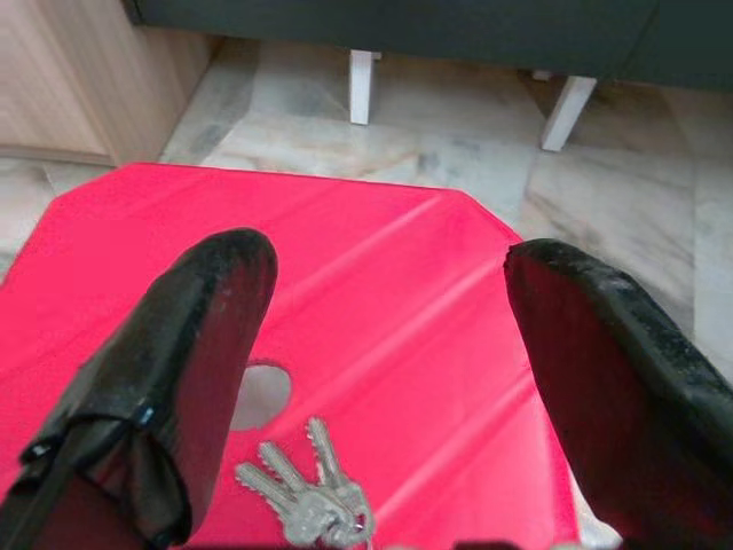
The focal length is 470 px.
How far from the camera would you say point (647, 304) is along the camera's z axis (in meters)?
0.066

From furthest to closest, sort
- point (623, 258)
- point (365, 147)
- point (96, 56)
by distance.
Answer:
point (365, 147) → point (623, 258) → point (96, 56)

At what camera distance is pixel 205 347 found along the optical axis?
6.4 centimetres

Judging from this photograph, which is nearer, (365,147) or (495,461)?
(495,461)

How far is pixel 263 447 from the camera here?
17.2cm

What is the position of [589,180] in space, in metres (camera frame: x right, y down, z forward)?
(0.450, -0.176, 0.905)

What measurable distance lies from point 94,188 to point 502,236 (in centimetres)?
22.5

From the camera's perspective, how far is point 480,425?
187mm

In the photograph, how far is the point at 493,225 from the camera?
0.253 metres

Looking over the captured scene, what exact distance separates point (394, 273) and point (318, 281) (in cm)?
3.7

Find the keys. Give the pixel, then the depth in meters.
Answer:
(307,504), 0.161 meters

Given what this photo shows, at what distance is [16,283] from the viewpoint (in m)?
0.215

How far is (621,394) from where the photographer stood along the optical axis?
0.062m

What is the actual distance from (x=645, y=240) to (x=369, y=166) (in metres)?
0.527

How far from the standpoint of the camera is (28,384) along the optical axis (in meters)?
0.192

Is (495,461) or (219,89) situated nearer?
(495,461)

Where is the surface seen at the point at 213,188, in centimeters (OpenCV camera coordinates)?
(-8.1, -4.4, 25.3)

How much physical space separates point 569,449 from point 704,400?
0.090ft
